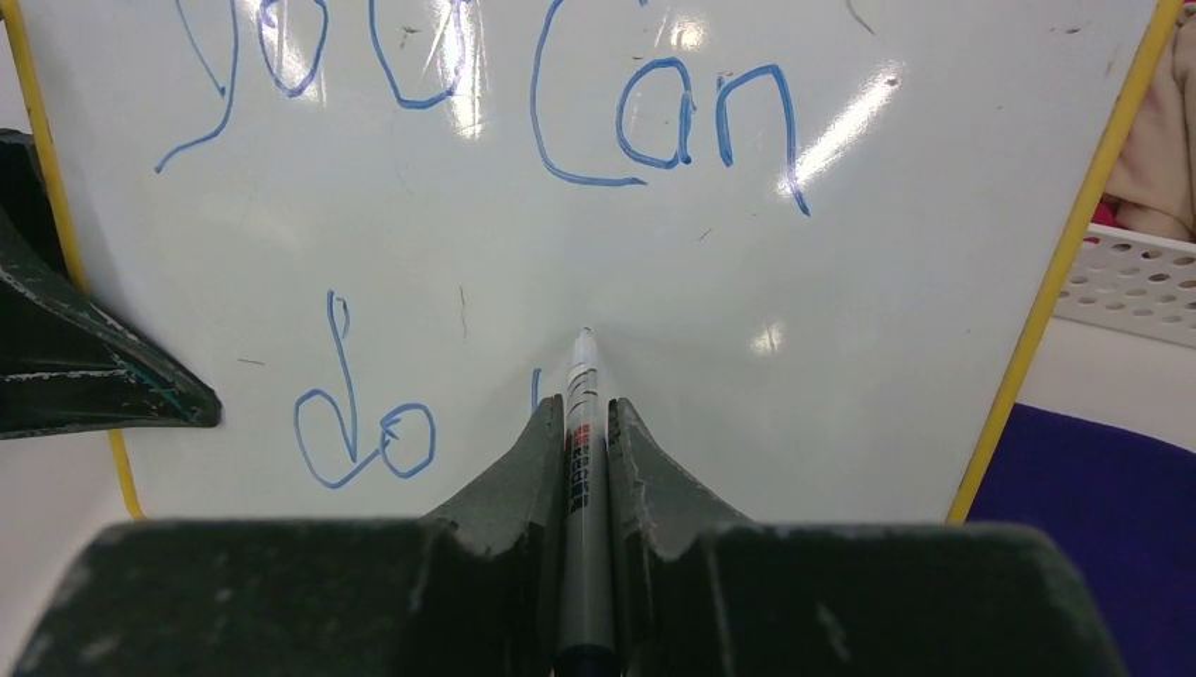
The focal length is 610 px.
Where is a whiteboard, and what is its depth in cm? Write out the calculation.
Location: (397, 186)
Edge pixels: (83, 260), (1051, 260)
Size in the image = 1051 - 83 = 968 px
Actual size ≈ 35.0 cm
Depth = focal length * actual size / size in the image = 610 * 35.0 / 968 = 22.1 cm
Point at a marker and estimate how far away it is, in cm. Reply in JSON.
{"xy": [583, 452], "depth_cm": 12.1}
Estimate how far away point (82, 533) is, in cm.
31.7
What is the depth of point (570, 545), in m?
0.095
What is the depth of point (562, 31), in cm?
18.6
